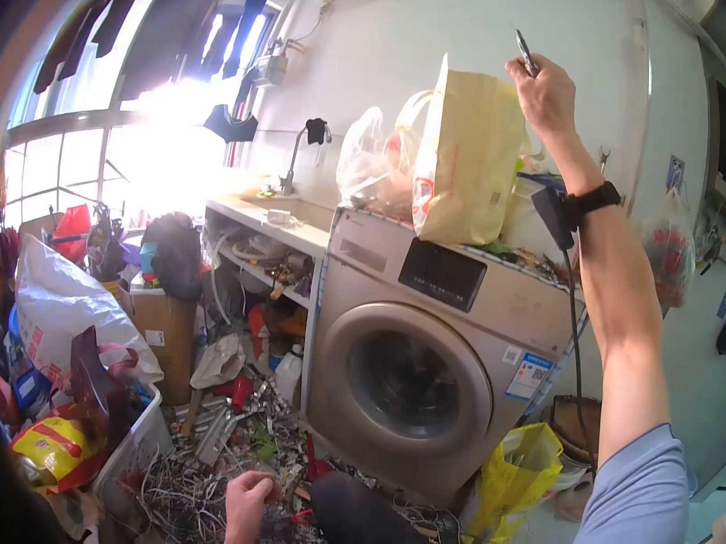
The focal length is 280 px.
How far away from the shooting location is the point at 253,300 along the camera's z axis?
1.312m

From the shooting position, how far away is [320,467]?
808 mm

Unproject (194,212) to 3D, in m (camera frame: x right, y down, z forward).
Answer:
(-0.937, -0.329, 1.316)

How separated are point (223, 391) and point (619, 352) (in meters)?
1.282

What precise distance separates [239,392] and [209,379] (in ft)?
0.659

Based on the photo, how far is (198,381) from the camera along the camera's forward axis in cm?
97.6

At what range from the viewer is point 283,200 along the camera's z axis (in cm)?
140.7

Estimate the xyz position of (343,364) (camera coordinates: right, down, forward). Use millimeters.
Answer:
(-59, 252, 739)

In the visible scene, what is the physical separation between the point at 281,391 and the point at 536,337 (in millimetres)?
949

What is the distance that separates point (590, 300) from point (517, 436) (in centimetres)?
66.5

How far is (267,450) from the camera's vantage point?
33.00 inches

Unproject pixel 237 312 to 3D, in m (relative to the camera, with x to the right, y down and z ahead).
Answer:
(-0.719, 0.222, 1.459)

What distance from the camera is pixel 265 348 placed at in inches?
51.67

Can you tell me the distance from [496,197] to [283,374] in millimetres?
931

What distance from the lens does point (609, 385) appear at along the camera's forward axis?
17.3 centimetres

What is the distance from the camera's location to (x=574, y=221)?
0.225 metres

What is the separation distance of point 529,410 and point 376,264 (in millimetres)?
492

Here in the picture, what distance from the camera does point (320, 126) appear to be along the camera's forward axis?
1.248 metres
